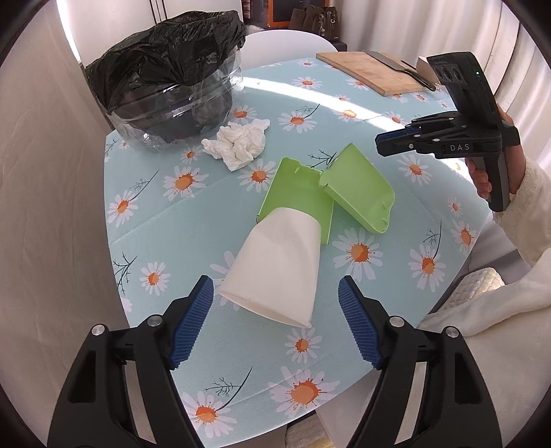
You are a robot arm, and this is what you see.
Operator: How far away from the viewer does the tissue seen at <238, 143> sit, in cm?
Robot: 26 cm
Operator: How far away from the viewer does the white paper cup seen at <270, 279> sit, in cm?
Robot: 15 cm
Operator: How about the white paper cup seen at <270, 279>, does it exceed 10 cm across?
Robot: no
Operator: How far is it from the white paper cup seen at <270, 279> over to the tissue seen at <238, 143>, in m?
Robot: 0.18 m
